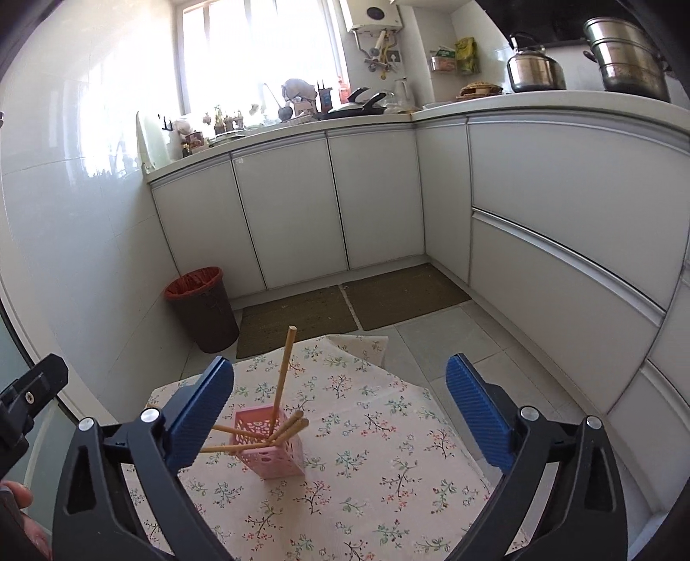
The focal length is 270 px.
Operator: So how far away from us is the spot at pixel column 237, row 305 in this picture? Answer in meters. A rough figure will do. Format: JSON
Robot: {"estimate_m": 1.25}
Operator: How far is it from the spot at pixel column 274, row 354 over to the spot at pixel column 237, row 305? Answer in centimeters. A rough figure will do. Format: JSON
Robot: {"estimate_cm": 80}
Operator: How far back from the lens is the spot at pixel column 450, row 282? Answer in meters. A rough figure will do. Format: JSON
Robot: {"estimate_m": 1.19}
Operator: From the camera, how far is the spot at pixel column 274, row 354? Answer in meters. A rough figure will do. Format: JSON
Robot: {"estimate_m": 0.54}
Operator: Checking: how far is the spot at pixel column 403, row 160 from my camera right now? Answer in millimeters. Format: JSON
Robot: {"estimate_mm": 1071}
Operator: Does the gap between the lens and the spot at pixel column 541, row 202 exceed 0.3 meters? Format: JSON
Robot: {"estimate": true}
